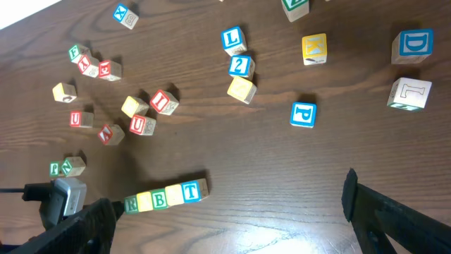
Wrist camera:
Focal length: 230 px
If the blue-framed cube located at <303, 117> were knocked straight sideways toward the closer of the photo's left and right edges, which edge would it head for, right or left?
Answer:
right
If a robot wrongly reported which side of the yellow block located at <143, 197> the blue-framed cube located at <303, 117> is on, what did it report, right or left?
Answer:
left
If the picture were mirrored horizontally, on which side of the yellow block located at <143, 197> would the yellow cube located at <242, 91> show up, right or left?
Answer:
left
